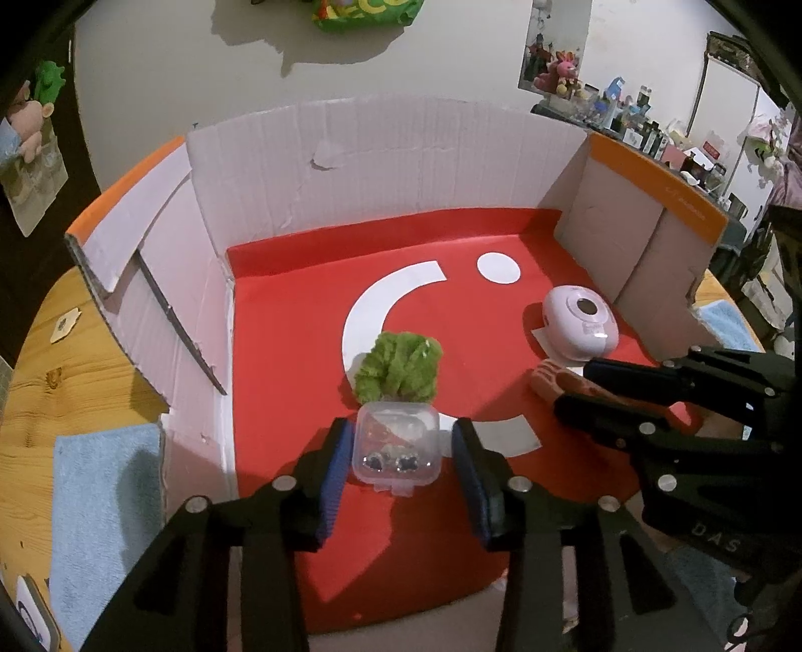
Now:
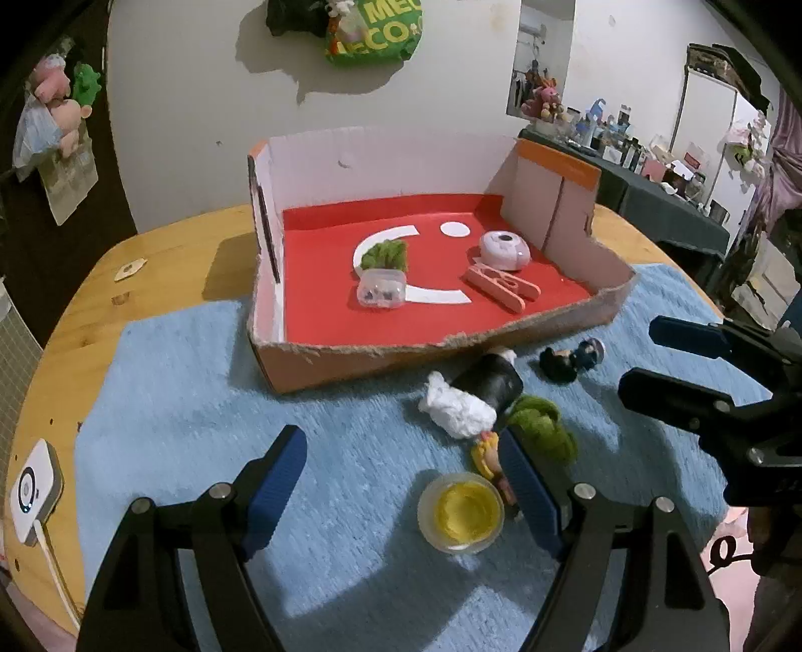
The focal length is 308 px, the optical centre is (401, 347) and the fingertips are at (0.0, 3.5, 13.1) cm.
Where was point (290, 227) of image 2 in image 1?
[243, 272]
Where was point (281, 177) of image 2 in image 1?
[216, 194]
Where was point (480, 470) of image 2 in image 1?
out of view
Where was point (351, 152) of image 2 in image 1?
[332, 142]
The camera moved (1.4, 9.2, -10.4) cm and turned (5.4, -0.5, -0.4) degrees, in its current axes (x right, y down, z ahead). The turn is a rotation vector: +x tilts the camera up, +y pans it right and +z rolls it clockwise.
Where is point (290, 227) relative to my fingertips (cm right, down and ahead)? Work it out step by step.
Match in image 1: (243, 272)
Lens distortion: too large to triangulate
Estimated depth ≈ 28.7 cm
Right of the camera ≈ -11.5 cm
Down from the camera ≈ -12.5 cm
From the fingertips = (right, down, depth) − fingertips = (-11.5, -12.5, 28.7) − (0.0, 3.5, 13.1) = (-11.5, -16.0, 15.6) cm
If I closed now, would that point be between the fingertips? no
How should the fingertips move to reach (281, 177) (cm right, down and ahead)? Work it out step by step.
Match in image 1: (216, 194)
Lens distortion: too large to triangulate
Estimated depth ≈ 24.8 cm
Right of the camera ≈ -11.6 cm
Down from the camera ≈ -16.4 cm
From the fingertips = (right, down, depth) − fingertips = (-11.6, -16.4, 24.8) − (0.0, 3.5, 13.1) = (-11.6, -19.9, 11.7) cm
If I closed now, would that point be between the fingertips? no
